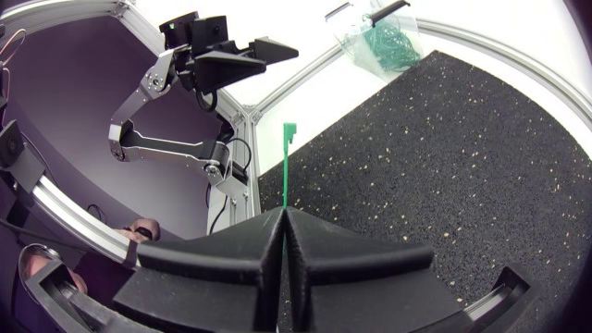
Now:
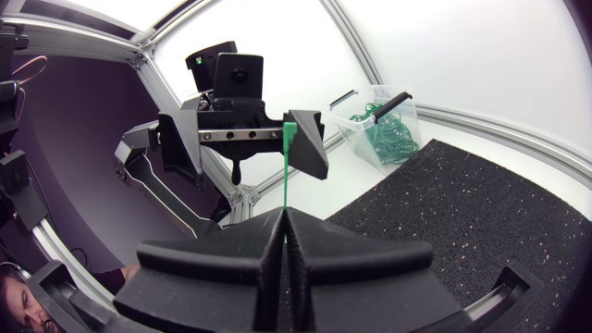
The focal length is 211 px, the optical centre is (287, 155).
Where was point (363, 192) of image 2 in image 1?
[366, 99]
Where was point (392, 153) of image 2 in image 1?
[393, 60]
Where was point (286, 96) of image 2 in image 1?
[278, 13]
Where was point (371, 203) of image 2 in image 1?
[375, 108]
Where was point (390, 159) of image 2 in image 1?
[391, 66]
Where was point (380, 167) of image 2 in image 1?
[382, 75]
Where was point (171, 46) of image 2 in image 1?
out of view
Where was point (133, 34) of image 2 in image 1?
out of view
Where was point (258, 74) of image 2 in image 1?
moved
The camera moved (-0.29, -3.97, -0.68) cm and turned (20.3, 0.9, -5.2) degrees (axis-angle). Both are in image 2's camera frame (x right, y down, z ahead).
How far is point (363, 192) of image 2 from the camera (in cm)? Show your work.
Same point in image 1: (366, 99)
Lens distortion: too large to triangulate
Depth ≈ 50.5 cm
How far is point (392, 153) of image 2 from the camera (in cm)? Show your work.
Same point in image 1: (393, 60)
Lens distortion: too large to triangulate
Depth ≈ 47.8 cm
